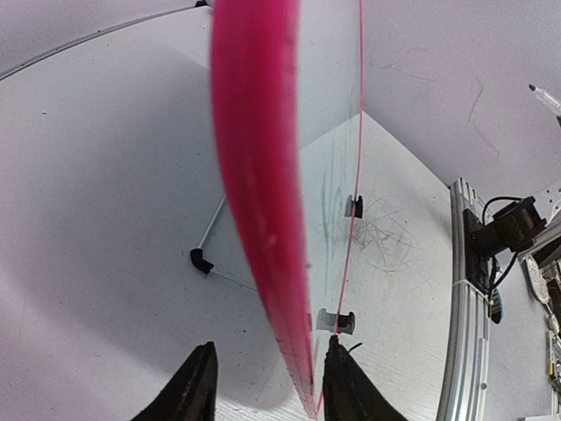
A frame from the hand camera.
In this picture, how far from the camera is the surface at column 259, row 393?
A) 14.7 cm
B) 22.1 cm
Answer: B)
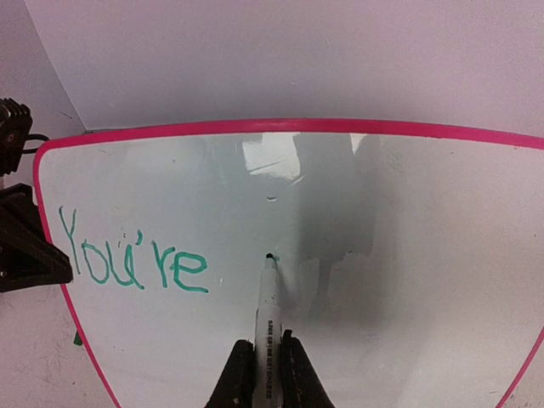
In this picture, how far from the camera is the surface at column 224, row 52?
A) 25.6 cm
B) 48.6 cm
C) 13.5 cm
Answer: B)
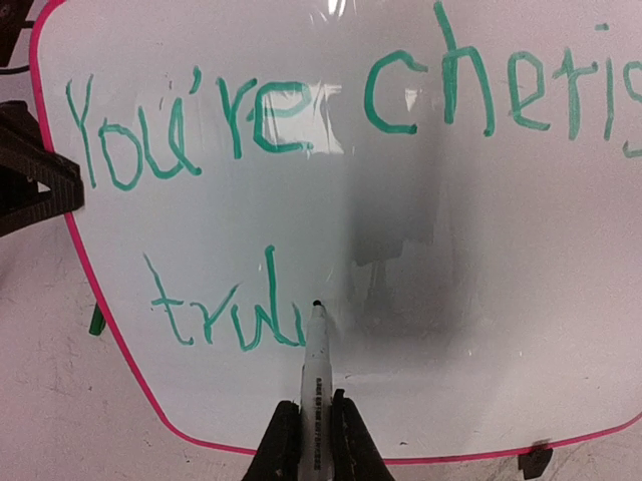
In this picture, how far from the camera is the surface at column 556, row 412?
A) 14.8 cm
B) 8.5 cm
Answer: A)
